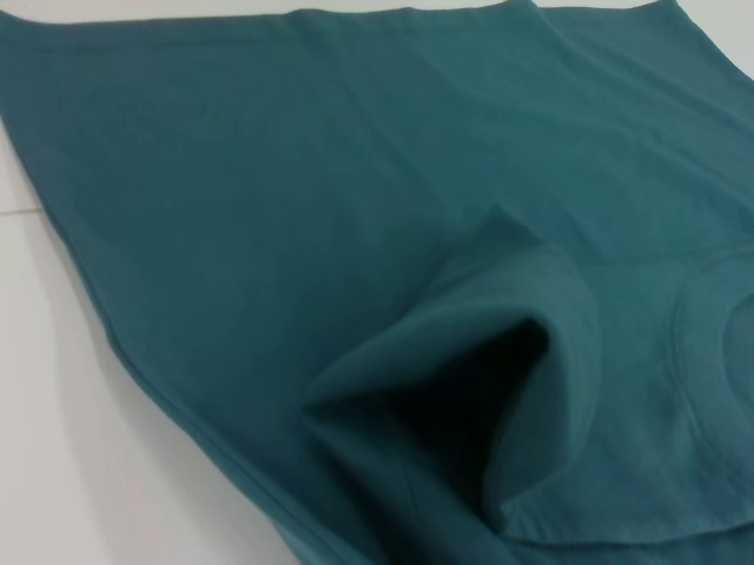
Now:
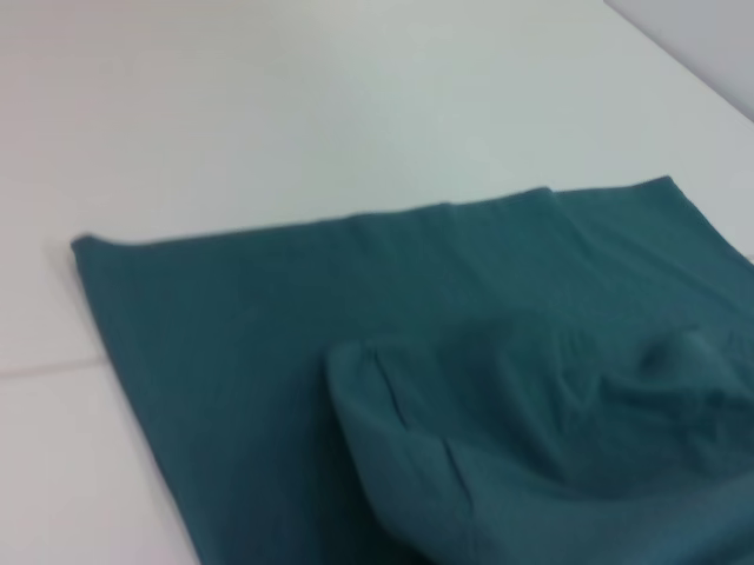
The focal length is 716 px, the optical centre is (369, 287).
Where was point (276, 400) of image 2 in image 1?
[242, 265]
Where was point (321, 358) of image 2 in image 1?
[299, 221]
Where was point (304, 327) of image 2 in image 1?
[281, 189]
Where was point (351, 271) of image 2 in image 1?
[341, 131]
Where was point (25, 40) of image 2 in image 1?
out of view
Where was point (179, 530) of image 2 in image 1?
[114, 403]
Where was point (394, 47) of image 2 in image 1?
out of view
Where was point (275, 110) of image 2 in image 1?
out of view
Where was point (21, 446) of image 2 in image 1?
out of view
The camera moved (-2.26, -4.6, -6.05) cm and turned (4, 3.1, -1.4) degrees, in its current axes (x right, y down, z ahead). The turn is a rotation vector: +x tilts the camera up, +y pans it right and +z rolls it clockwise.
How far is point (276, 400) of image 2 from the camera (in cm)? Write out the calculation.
Same point in image 1: (242, 265)
Lens distortion: small
With the camera's turn undone = (242, 265) rotated by (-4, -3.1, 1.4) degrees = (202, 311)
Disparity in y = 311 − 400 = -89 px
Pixels from centre = 311 − 287 = 24 px
Depth = (focal length × move down − pixels from centre × move ahead) / disparity = (716 × (-4.6) − 24 × (-6.05)) / (-89) = (-3293.6 − (-145.2)) / (-89) = -3148.4 / (-89) = 35.4 cm
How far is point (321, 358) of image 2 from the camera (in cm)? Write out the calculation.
Same point in image 1: (299, 221)
Lens distortion: small
With the camera's turn undone = (299, 221) rotated by (-4, -3.1, 1.4) degrees = (261, 269)
Disparity in y = 269 − 358 = -89 px
Pixels from centre = 269 − 287 = -18 px
Depth = (focal length × move down − pixels from centre × move ahead) / disparity = (716 × (-4.6) − (-18) × (-6.05)) / (-89) = (-3293.6 − 108.9) / (-89) = -3402.5 / (-89) = 38.2 cm
